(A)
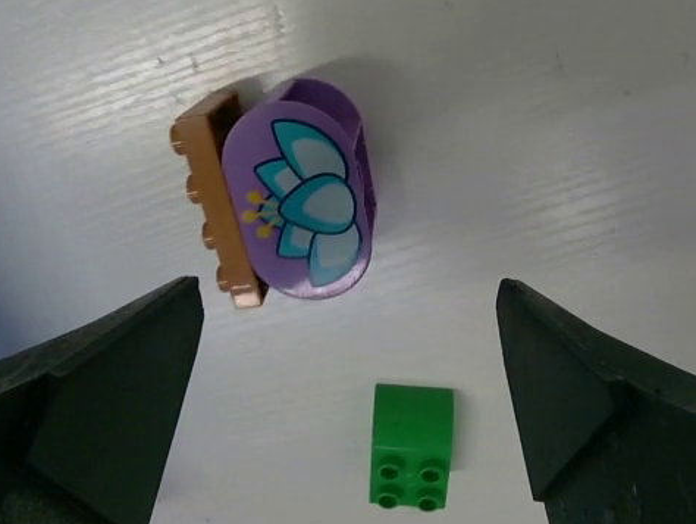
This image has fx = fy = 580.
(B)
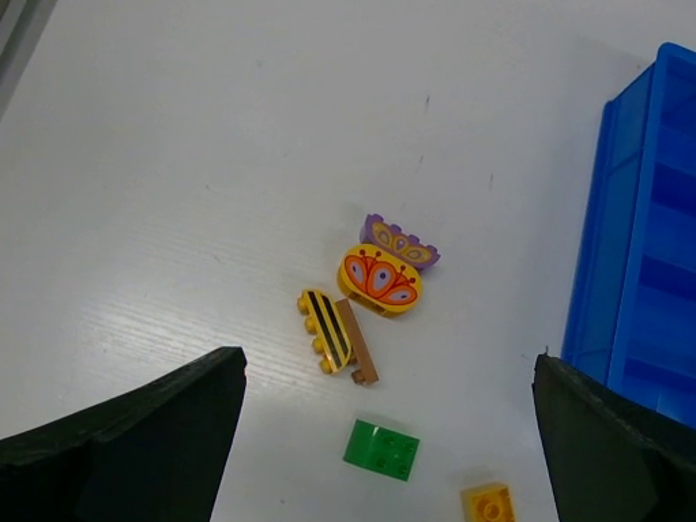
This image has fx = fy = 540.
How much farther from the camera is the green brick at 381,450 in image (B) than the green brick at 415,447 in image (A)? 16.2 centimetres
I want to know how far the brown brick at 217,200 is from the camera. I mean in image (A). 17.0 centimetres
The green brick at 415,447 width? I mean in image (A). 3.1 centimetres
